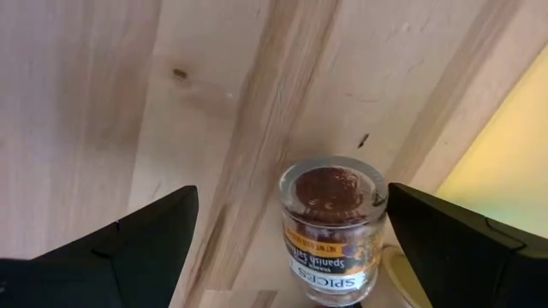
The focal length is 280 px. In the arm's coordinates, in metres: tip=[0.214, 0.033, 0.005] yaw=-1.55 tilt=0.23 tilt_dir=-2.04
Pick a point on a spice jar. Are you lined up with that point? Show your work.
Spice jar: at (332, 224)
Going straight down, the gripper lands at: (299, 199)
Offset right in the picture ≈ 0.007 m
Offset up in the picture ≈ 0.000 m
Picture right, in the arm's axes = (cos(yaw), sin(yaw)) = (cos(-1.55), sin(-1.55)) = (0.021, -1.000)
Picture up, in the arm's axes = (-sin(yaw), cos(yaw)) = (1.000, 0.021)
Move = offset right * picture right + offset up * picture up = 0.007 * (0.021, -1.000) + 0.000 * (1.000, 0.021) = (0.000, -0.007) m
Goal = tip + move = (0.214, 0.033) + (0.000, -0.007) = (0.214, 0.026) m
Length of the move = sqrt(0.000^2 + (-0.007)^2) = 0.007 m
Lined up (within 0.02 m)? 0.007 < 0.02, so yes
